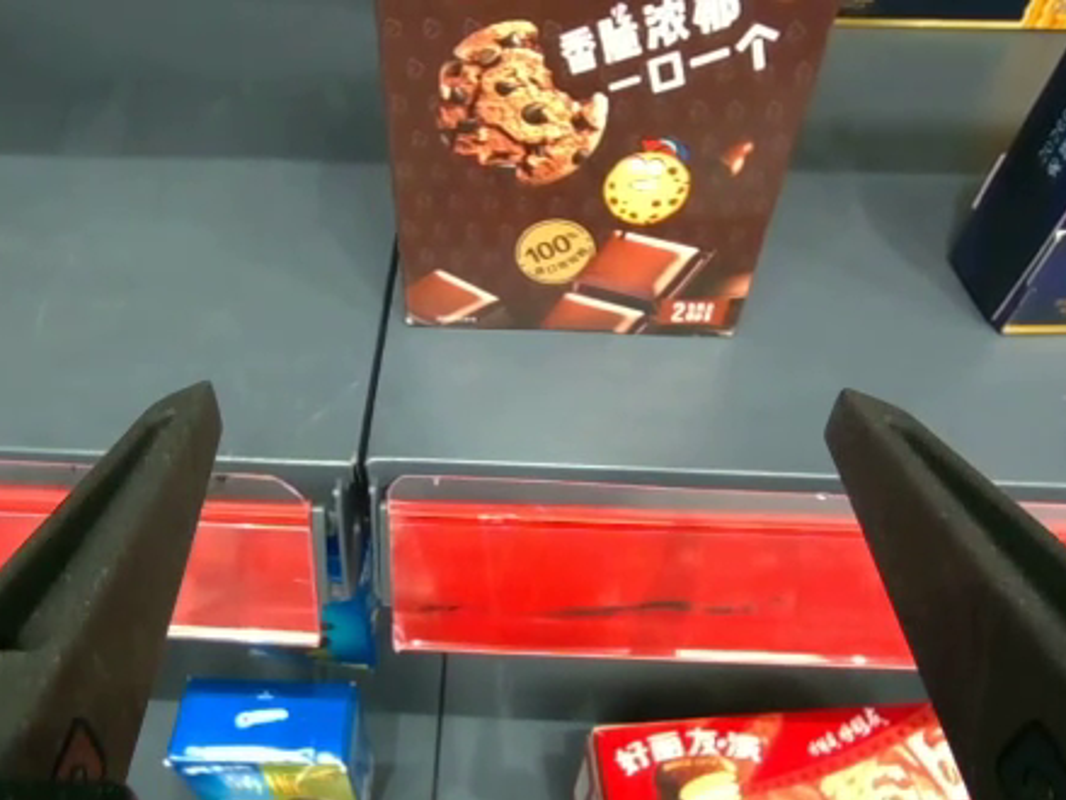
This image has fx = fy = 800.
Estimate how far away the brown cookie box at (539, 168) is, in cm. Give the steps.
Actual size ~ 9.2 cm
Edges: (393, 168), (786, 168)
Size in the image = 786 - 393 = 393 px
Depth = focal length * actual size / size in the image = 800 * 9.2 / 393 = 18.7 cm
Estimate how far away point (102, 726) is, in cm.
8.0
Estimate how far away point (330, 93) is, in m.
0.301
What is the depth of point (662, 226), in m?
0.197
